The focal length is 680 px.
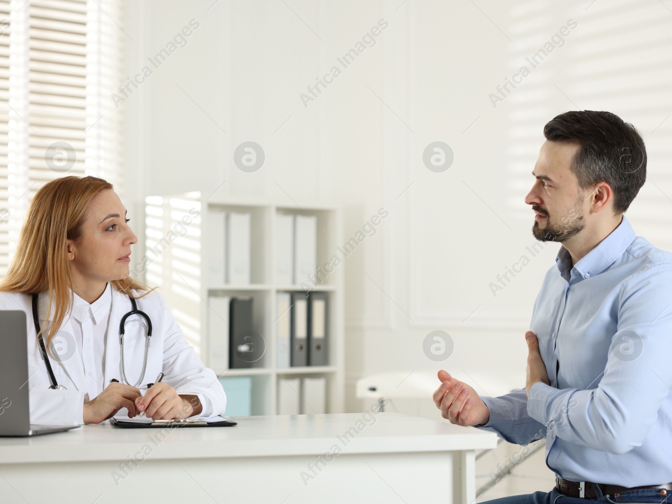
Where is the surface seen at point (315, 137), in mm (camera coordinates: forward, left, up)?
(4396, 131, 740)

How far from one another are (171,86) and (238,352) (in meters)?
1.64

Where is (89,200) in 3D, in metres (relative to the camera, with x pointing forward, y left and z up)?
(2.05, 0.74, 0.15)

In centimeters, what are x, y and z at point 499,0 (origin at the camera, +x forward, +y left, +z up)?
(374, -90, 138)

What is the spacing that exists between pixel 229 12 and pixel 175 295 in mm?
1812

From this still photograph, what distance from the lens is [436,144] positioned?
3952 millimetres

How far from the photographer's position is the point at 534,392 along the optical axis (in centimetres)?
162

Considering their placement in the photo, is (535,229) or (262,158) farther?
(262,158)

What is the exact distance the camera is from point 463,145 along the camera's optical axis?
383 centimetres

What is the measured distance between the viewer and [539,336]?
6.03 feet

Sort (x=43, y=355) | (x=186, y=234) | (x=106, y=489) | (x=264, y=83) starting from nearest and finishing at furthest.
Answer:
(x=106, y=489), (x=43, y=355), (x=186, y=234), (x=264, y=83)

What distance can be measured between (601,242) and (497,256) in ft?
6.69

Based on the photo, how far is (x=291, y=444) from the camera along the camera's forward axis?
4.33ft

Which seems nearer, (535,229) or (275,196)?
(535,229)

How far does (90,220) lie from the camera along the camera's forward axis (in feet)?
6.68

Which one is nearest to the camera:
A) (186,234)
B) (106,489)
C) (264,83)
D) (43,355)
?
(106,489)

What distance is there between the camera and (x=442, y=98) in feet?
13.0

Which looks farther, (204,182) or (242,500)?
(204,182)

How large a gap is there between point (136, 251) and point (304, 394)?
4.14ft

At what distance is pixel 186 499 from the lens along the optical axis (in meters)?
1.30

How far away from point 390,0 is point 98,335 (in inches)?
118

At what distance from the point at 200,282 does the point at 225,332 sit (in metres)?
0.31

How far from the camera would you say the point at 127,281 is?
83.1 inches
